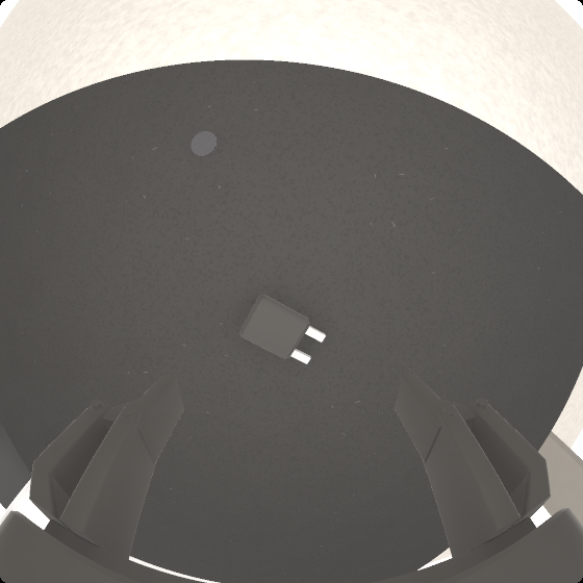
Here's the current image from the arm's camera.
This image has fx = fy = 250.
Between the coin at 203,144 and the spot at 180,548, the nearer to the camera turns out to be the coin at 203,144.
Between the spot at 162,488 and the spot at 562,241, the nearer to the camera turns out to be the spot at 562,241.
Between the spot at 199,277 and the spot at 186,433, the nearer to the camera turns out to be the spot at 199,277.
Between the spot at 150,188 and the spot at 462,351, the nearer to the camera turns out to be the spot at 150,188.
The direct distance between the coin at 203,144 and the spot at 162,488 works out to 0.419 meters.
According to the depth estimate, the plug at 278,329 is 0.185 meters from the camera.
